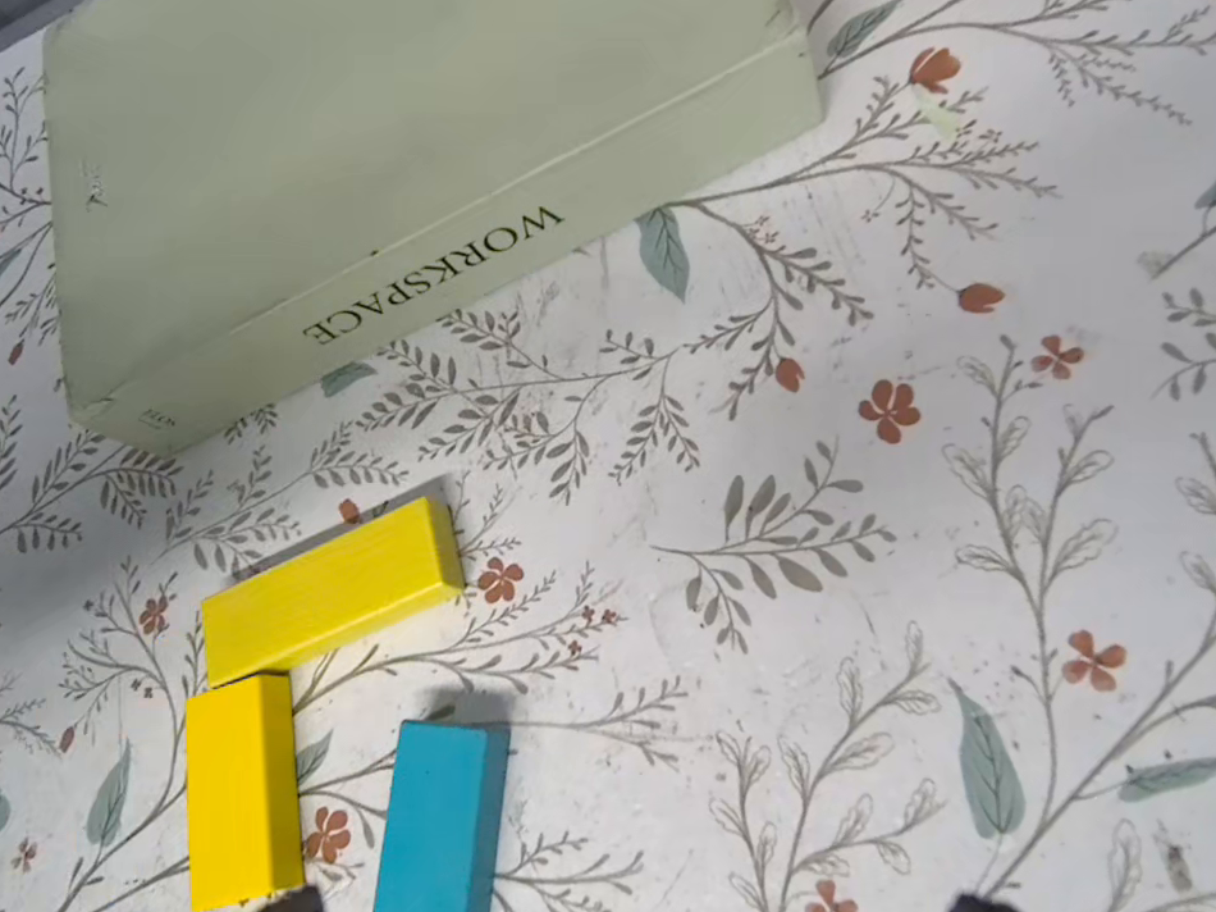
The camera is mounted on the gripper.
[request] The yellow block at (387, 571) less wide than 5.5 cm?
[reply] yes
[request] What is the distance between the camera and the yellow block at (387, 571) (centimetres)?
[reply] 27.0 cm
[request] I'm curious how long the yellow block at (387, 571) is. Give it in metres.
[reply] 0.093 m
